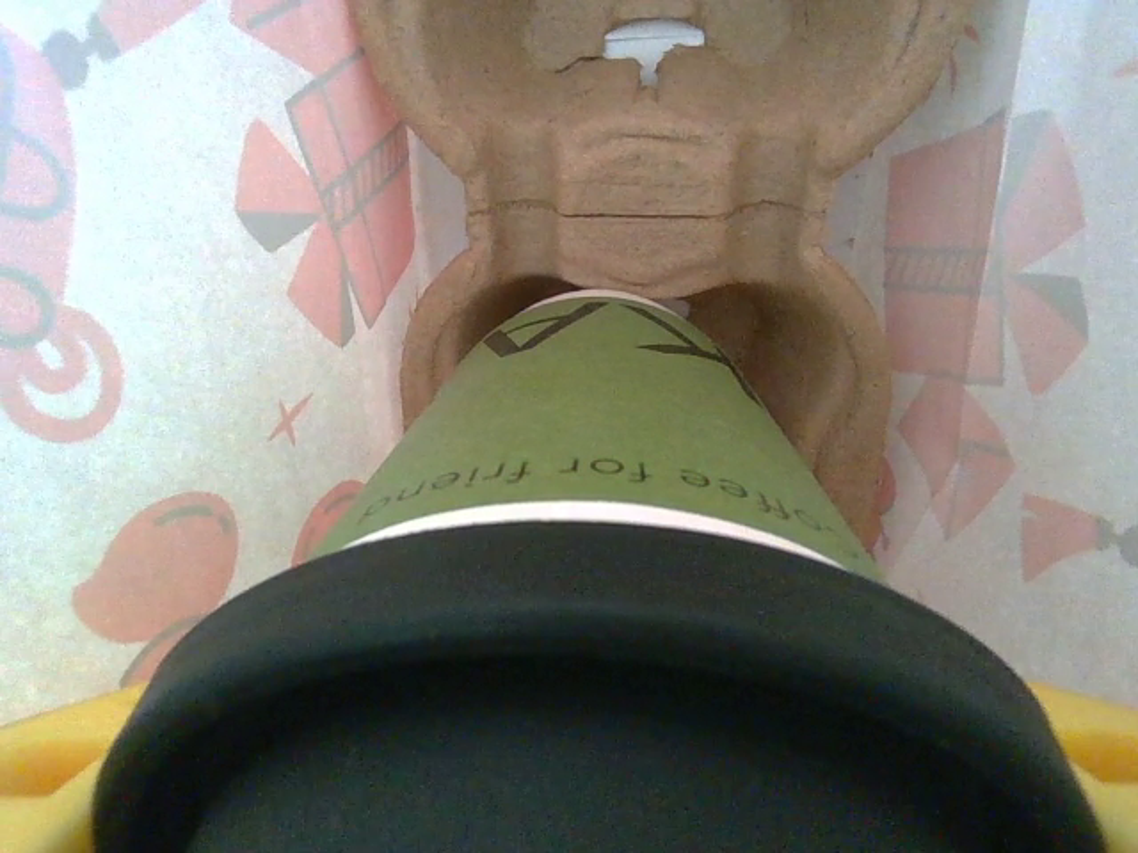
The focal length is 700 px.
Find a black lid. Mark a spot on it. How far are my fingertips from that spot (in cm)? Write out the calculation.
Where the fingertips would meet: at (571, 692), depth ≈ 9.3 cm
Black lid: at (507, 685), depth ≈ 4.9 cm
Forward = object depth − fingertip depth = 4.9 − 9.3 = -4.4 cm
Right of the fingertips ≈ -0.5 cm
Down from the fingertips ≈ -1.7 cm
Straight-line distance = √(forward² + right² + down²) = √((-4.4)² + (-0.5)² + (-1.7)²) = 4.7 cm
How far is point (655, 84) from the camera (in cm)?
14.0
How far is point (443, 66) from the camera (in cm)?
13.9
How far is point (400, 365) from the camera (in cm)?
16.0
